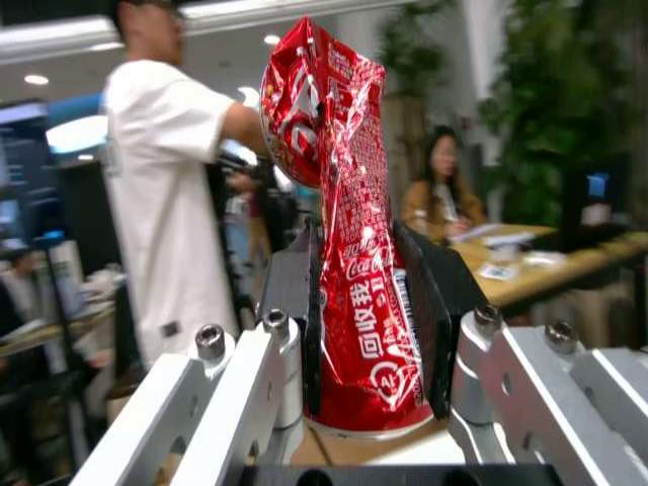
Input: Need the farther of the surface at [124, 194] and the surface at [292, 110] from the camera.
Output: the surface at [124, 194]
Input: Find which of the can at [349, 252] and the surface at [637, 272] lies farther from the camera.
Output: the surface at [637, 272]
Input: Please report the distance between the lens and the surface at [615, 55]. Roughly is fine.
Output: 193 cm
